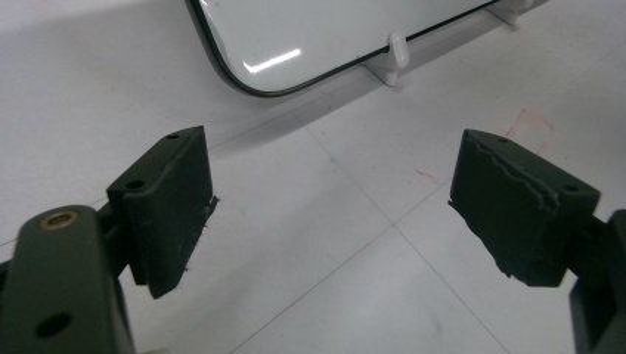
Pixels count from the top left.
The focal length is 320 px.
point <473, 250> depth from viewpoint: 0.17 metres
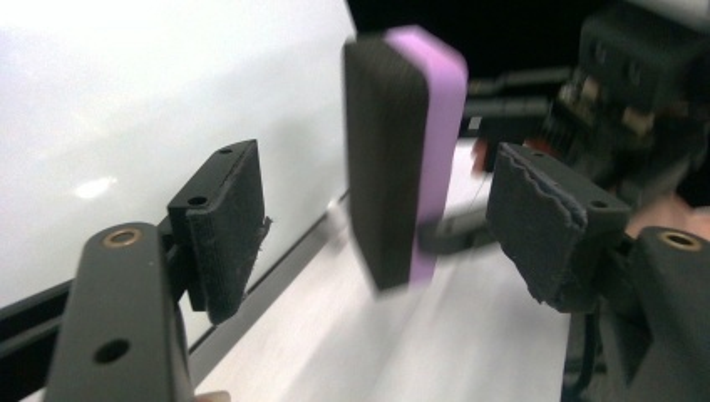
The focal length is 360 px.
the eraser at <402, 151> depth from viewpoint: 0.13 metres
